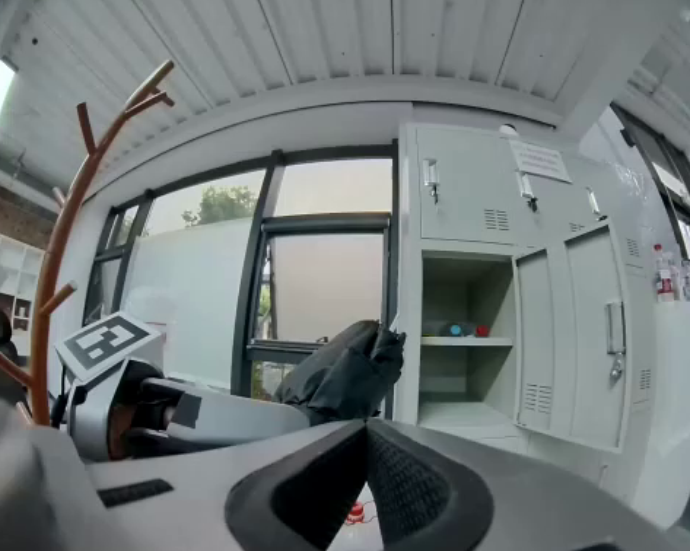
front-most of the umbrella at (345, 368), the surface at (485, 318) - the umbrella at (345, 368)
